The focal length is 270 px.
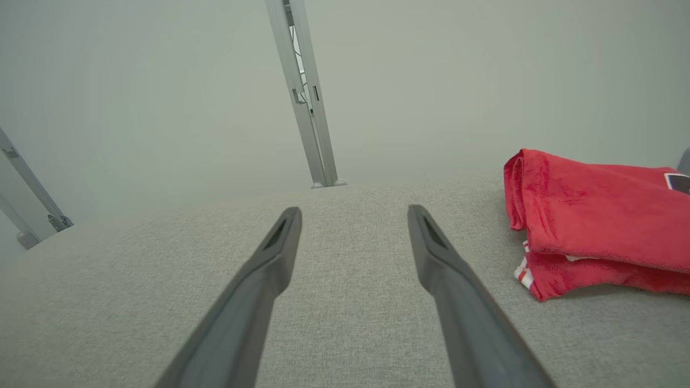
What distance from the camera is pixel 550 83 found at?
1.987 ft

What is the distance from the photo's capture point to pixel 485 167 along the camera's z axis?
717mm

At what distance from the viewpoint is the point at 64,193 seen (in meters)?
0.90

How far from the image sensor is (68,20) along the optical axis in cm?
62.0

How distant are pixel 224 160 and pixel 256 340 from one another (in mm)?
795

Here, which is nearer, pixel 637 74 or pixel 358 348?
pixel 358 348

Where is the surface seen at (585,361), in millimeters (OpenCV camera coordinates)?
(164, 115, 171)

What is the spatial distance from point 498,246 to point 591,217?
8.0 cm

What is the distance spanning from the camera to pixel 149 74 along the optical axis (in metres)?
0.68

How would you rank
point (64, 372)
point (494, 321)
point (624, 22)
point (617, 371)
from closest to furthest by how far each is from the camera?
point (494, 321) → point (617, 371) → point (64, 372) → point (624, 22)

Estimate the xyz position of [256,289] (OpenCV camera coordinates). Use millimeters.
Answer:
(-24, 27, 73)

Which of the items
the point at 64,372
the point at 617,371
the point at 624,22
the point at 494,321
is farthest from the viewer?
the point at 624,22

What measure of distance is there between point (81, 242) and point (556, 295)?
66.4 centimetres

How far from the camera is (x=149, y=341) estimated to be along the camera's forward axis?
236mm

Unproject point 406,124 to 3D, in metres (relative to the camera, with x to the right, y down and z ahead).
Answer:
(0.159, -0.175, 0.682)

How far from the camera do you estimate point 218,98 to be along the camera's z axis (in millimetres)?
691

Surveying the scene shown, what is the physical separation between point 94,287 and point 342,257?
31.3 cm

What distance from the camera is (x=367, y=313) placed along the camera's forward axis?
22.7cm

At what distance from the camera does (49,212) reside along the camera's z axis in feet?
3.06

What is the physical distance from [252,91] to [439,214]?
0.57 m

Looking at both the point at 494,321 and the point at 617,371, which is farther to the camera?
the point at 617,371

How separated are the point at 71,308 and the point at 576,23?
989 mm

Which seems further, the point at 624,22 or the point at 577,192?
the point at 624,22
